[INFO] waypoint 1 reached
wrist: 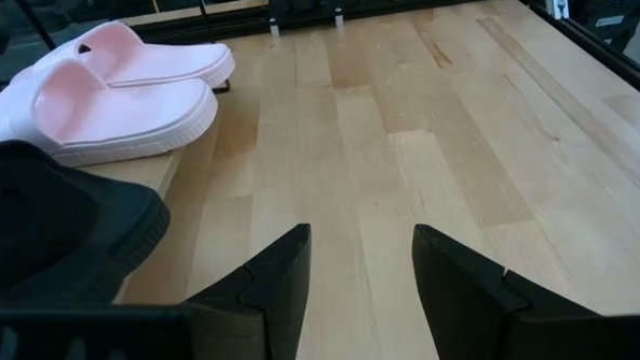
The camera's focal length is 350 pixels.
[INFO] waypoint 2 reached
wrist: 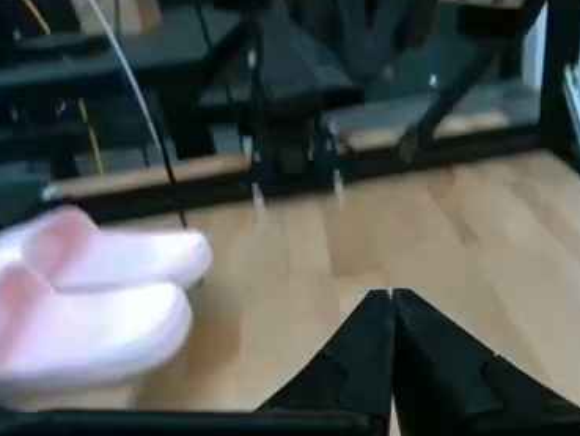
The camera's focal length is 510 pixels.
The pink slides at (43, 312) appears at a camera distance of 42.5cm.
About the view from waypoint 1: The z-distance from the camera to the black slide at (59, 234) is 15.8cm.
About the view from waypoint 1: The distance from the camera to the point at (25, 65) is 262.5cm.
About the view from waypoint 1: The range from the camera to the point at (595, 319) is 4.1cm.
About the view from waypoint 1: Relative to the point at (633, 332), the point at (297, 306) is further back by 4.7cm.
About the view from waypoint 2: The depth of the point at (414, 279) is 48.7cm.
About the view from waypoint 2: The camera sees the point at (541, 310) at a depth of 41.9cm.
